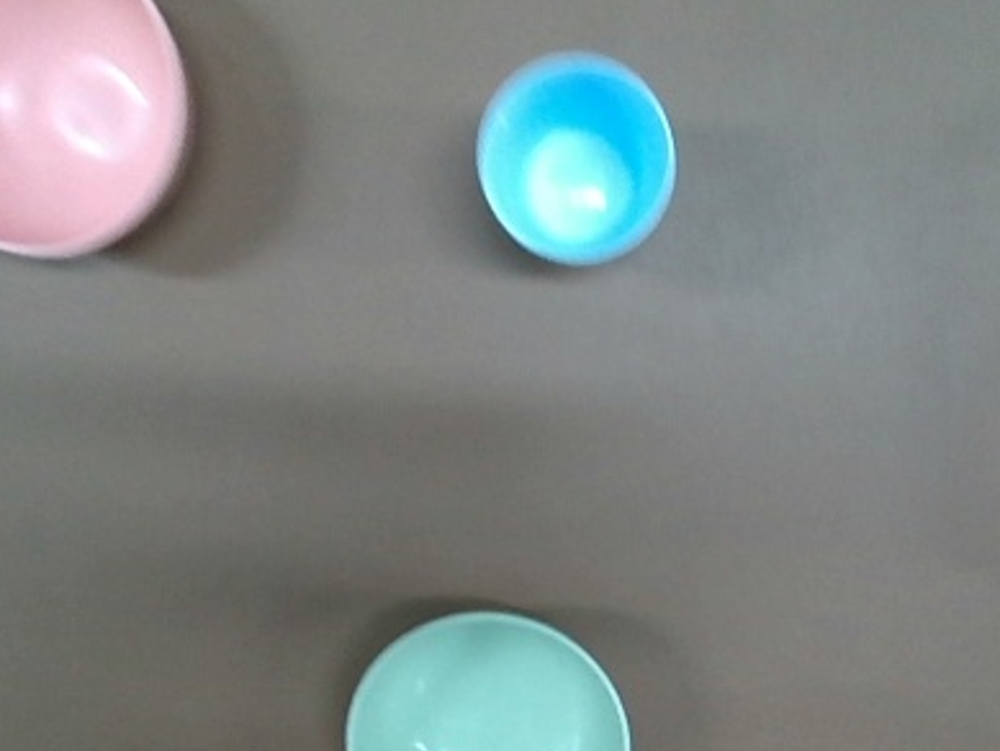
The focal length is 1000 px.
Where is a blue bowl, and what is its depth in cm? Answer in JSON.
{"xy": [577, 160], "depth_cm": 46.0}
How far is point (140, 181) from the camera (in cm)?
45.7
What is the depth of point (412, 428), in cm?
49.6
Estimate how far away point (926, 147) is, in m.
0.461
